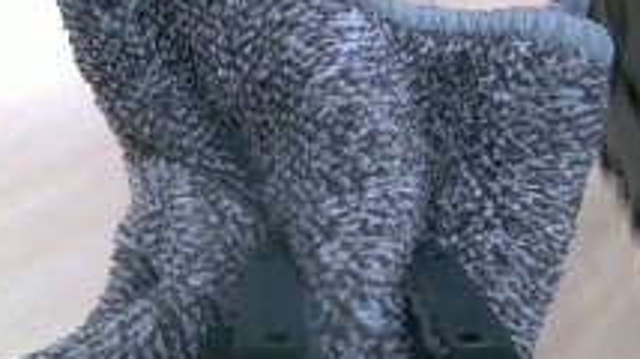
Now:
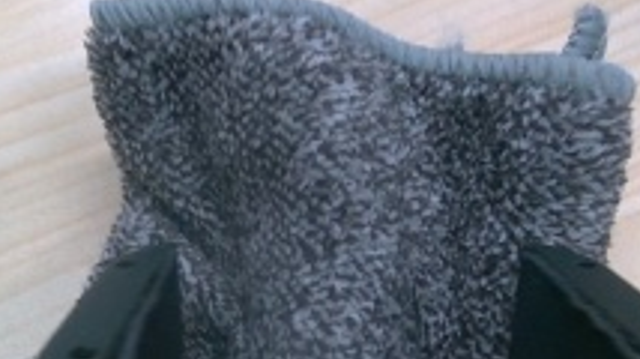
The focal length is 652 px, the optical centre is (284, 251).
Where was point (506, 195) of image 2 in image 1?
moved
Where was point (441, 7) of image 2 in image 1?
[72, 253]
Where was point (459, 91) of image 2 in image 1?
moved
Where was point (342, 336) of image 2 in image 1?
moved
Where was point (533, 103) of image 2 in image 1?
moved
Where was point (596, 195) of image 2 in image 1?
moved
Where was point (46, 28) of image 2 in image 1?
out of view
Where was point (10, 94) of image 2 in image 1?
out of view
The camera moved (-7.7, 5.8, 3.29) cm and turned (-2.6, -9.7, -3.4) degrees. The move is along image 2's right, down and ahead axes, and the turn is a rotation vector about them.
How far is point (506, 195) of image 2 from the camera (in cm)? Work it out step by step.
Same point in image 1: it moved, so can't triangulate
Estimated depth: about 10.4 cm
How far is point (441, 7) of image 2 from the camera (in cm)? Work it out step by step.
Same point in image 1: (72, 253)
Lens distortion: small
Corrected for the turn = (72, 253) rotated by (2.6, 9.7, 3.4) degrees = (190, 215)
Disparity in x = 190 - 441 = -251 px
Pixels from centre = 190 - 284 = -94 px
Depth = (focal length * move right - pixels from centre * move ahead) / disparity = (652 * (-7.7) - (-94) * 3.29) / (-251) = (-5020.4 - (-309.26)) / (-251) = -4711.14 / (-251) = 18.8 cm
